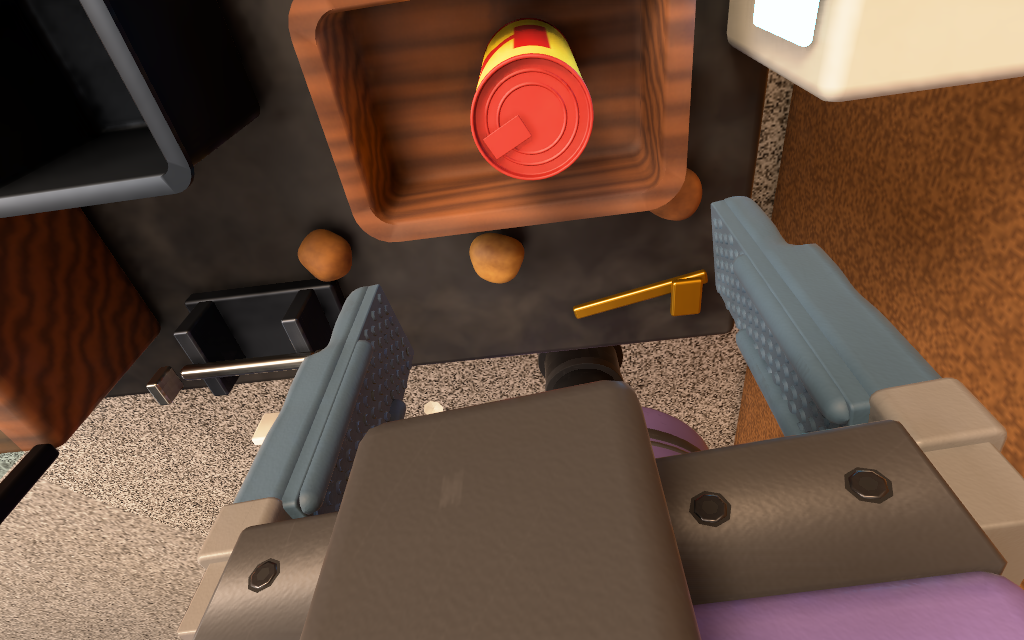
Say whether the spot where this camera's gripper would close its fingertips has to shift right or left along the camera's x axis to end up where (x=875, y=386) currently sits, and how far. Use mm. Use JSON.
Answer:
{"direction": "right", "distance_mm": 46}

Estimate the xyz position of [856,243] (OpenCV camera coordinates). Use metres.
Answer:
(0.706, -0.157, 1.092)

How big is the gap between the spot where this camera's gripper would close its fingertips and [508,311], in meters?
0.377

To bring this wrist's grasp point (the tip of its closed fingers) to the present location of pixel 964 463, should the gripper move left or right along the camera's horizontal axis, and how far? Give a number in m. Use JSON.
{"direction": "right", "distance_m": 0.049}

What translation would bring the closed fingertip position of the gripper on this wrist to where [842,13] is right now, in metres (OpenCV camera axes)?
(0.138, -0.127, 0.082)

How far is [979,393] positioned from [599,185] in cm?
79.9

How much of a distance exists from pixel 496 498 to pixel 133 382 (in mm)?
696

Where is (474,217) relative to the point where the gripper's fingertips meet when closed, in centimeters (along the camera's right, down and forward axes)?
(-3.8, -6.4, 22.7)

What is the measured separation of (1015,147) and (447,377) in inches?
60.39

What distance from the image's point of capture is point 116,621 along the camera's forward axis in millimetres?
3040

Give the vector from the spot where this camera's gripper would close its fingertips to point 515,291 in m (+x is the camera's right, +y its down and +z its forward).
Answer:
(-0.007, -0.017, 0.362)

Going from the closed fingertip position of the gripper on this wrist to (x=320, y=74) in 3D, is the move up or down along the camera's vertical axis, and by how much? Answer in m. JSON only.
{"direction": "up", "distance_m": 0.140}

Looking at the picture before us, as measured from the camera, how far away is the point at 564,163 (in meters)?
0.310

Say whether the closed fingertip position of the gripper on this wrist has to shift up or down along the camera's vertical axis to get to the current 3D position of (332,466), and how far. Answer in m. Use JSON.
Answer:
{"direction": "down", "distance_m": 0.040}

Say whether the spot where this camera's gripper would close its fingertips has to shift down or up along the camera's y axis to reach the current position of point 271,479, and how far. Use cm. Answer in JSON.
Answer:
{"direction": "down", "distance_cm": 4.1}

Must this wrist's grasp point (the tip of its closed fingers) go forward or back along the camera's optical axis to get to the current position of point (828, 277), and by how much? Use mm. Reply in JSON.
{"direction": "back", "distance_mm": 53}

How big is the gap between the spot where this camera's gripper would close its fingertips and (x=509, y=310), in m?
0.376

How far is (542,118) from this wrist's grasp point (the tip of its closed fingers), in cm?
17.0

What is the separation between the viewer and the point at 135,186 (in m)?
0.319

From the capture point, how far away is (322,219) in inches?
18.68
